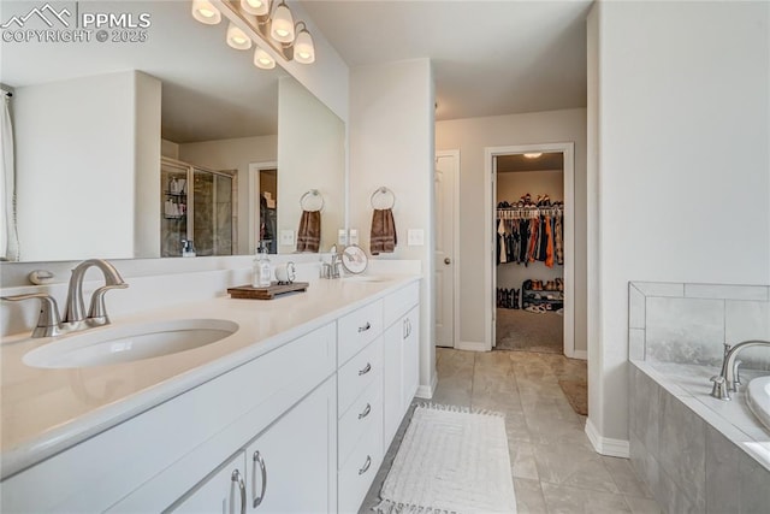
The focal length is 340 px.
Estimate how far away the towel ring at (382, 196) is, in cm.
250.7
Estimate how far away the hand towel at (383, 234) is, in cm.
241.8
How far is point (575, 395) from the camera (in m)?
2.41
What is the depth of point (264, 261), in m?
1.42
